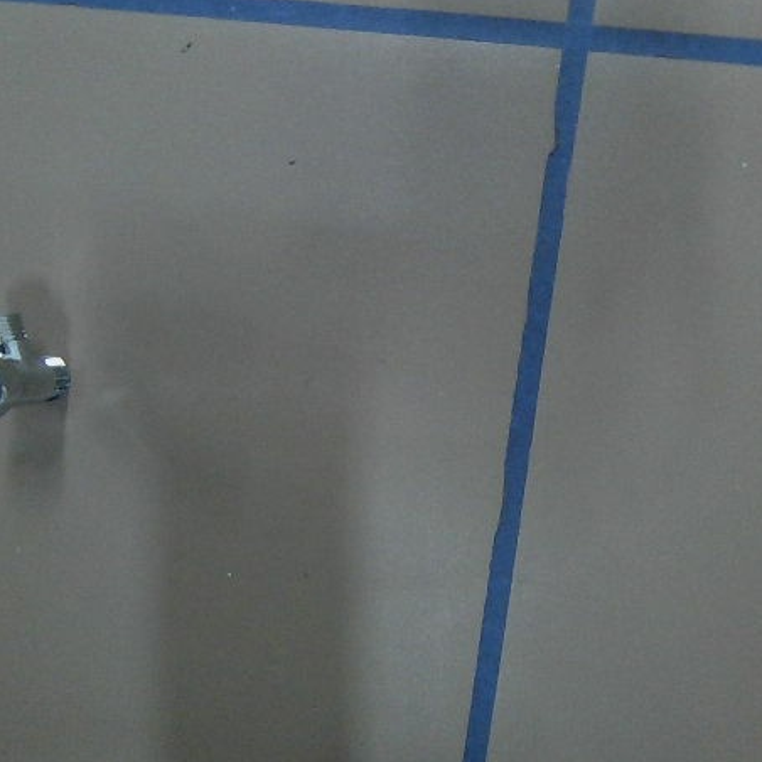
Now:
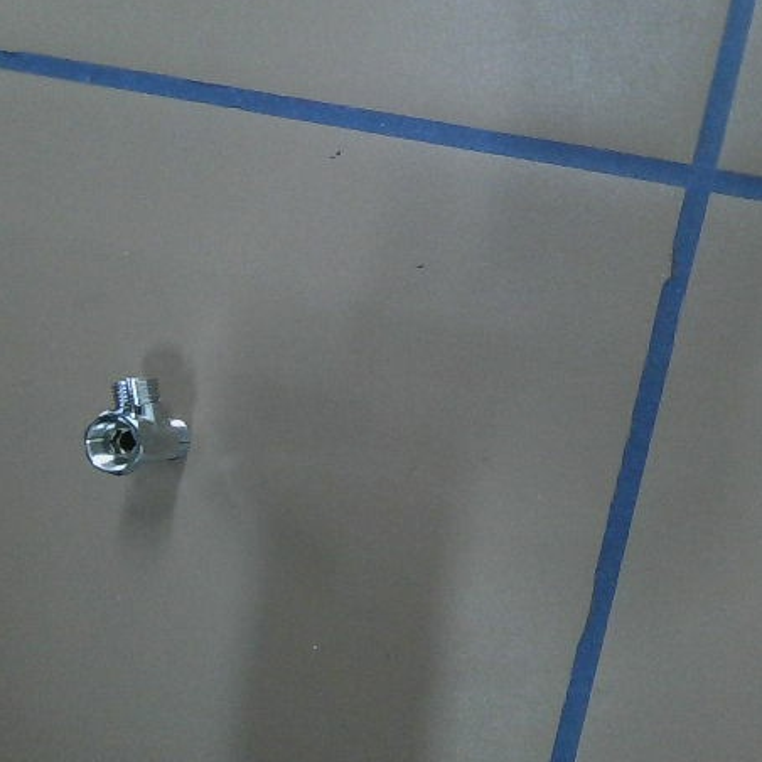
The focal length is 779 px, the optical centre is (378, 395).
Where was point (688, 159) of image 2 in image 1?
[563, 17]
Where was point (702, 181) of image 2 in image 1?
[578, 39]
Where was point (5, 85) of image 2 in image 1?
out of view
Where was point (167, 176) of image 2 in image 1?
[4, 89]
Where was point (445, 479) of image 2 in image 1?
[344, 387]
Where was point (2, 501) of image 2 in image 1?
out of view
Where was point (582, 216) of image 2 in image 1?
[457, 90]
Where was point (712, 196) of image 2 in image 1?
[590, 55]
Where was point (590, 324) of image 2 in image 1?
[476, 207]
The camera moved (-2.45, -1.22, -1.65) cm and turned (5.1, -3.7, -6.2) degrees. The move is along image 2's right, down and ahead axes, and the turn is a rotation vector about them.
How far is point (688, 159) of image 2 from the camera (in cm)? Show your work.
In image 1: (563, 17)
Lens distortion: small
Corrected for the turn = (563, 17) rotated by (-5.1, 3.7, 6.2) degrees = (645, 117)
Shift in x = 645 - 688 = -43 px
Pixels from centre = 645 - 378 = 267 px
Depth = (focal length * move right - pixels from centre * move ahead) / shift = (779 * (-2.45) - 267 * (-1.65)) / (-43) = (-1908.55 - (-440.55)) / (-43) = -1468 / (-43) = 34.1 cm
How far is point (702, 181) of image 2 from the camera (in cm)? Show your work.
In image 1: (578, 39)
Lens distortion: small
Corrected for the turn = (578, 39) rotated by (-5.1, 3.7, 6.2) degrees = (658, 139)
Shift in x = 658 - 702 = -44 px
Pixels from centre = 658 - 378 = 280 px
Depth = (focal length * move right - pixels from centre * move ahead) / shift = (779 * (-2.45) - 280 * (-1.65)) / (-44) = (-1908.55 - (-462)) / (-44) = -1446.55 / (-44) = 32.9 cm
